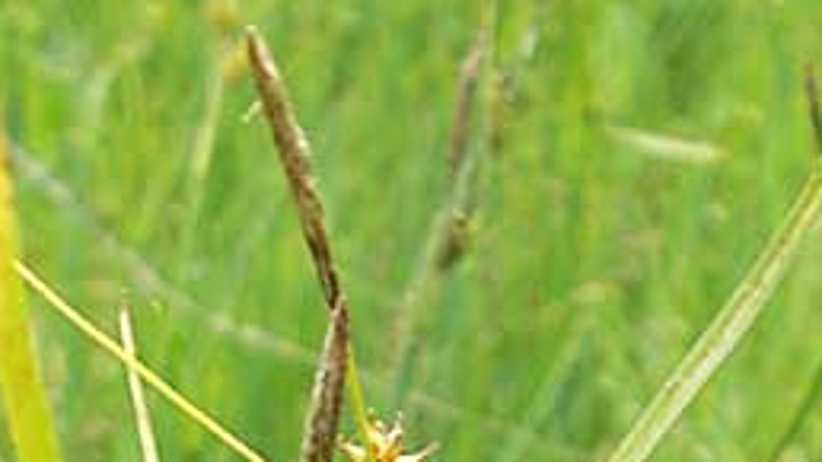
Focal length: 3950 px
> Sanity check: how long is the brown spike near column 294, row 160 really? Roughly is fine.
16 millimeters
